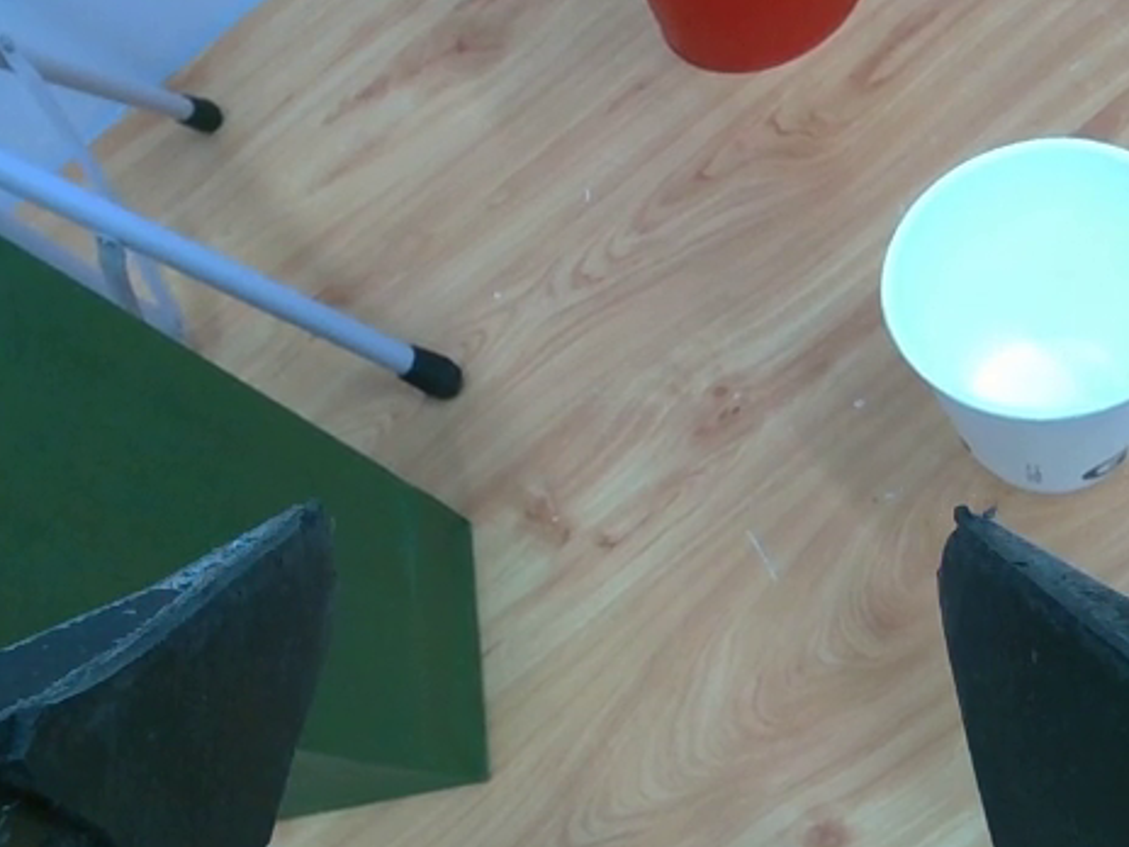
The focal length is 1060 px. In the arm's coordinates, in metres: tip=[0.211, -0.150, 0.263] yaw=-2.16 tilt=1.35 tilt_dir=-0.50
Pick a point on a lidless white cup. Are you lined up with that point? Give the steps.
Lidless white cup: pixel (1047, 285)
Going straight down, the gripper lands at: (905, 750)
Gap right in the picture ≈ 0.068 m
Gap up in the picture ≈ 0.137 m
Picture right, in the arm's axes = (cos(yaw), sin(yaw)) = (cos(-2.16), sin(-2.16)) = (-0.556, -0.831)
Picture up, in the arm's axes = (-sin(yaw), cos(yaw)) = (0.831, -0.556)
Move = gap right * picture right + gap up * picture up = 0.068 * (-0.556, -0.831) + 0.137 * (0.831, -0.556) = (0.076, -0.133) m
Target = tip + move = (0.211, -0.150) + (0.076, -0.133) = (0.287, -0.283) m
Length of the move = sqrt(0.076^2 + (-0.133)^2) = 0.153 m
Lined up (within 0.02 m)? 0.153 >= 0.02, so no
